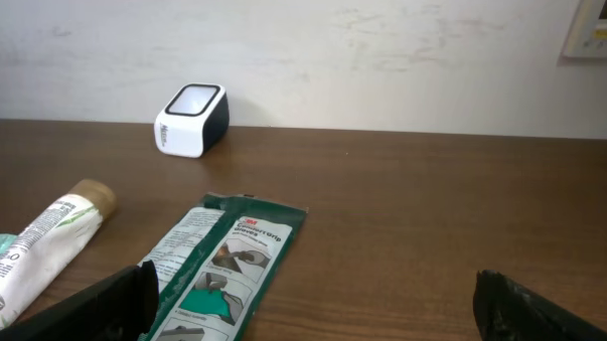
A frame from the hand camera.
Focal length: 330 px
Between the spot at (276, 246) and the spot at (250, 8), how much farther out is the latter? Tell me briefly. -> 20.4 cm farther.
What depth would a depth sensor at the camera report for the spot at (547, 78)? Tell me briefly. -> Looks like 53.7 cm.
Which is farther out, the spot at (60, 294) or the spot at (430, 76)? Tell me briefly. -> The spot at (430, 76), by depth.
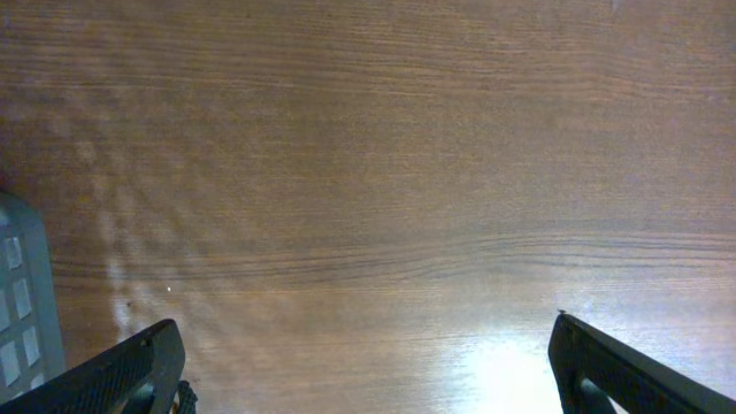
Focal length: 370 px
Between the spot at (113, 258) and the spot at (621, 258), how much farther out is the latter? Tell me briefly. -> 5.9 cm farther.
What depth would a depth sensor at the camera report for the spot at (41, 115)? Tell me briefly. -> Looks like 30.0 cm.
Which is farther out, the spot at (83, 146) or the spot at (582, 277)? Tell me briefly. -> The spot at (582, 277), by depth.
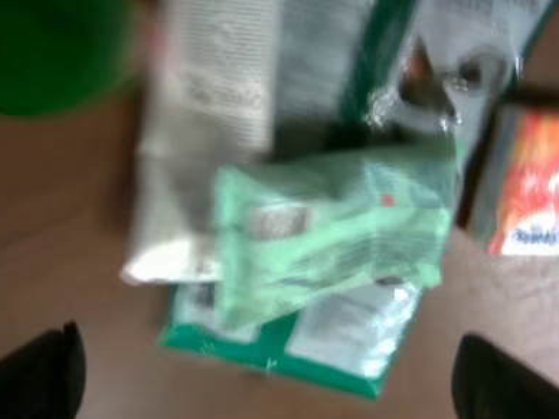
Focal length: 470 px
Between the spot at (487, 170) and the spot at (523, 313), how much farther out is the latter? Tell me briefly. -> 4.0 cm farther.
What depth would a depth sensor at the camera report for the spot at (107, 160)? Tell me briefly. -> Looks like 25.1 cm.
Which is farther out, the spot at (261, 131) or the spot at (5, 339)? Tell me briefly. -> The spot at (5, 339), by depth.
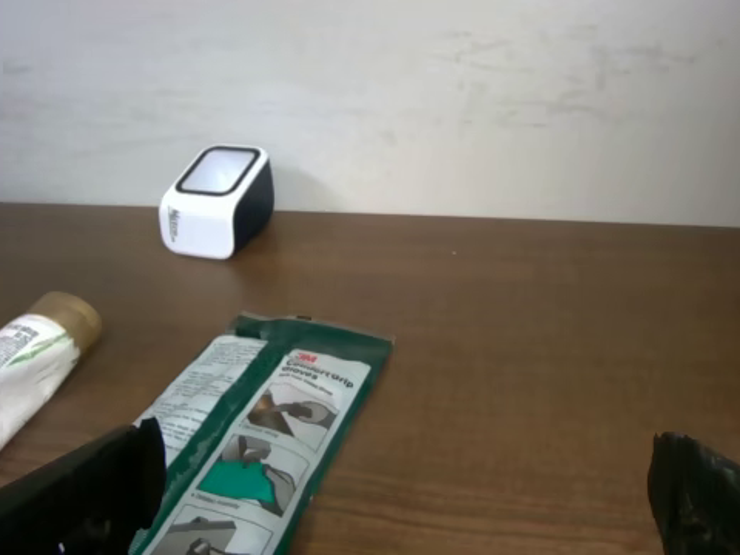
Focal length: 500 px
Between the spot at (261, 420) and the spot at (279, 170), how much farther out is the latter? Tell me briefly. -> 32.0 cm farther.
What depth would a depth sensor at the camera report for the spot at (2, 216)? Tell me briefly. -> Looks like 67.5 cm.
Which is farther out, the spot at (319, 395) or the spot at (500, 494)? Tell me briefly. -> The spot at (319, 395), by depth.
